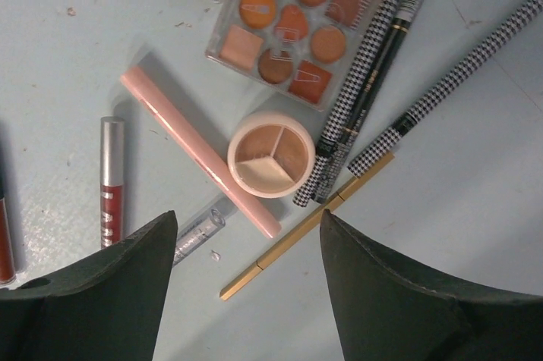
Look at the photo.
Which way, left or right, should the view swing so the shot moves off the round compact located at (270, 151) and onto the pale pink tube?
Left
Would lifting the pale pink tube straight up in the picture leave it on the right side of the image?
No
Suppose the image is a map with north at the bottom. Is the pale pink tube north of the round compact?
No
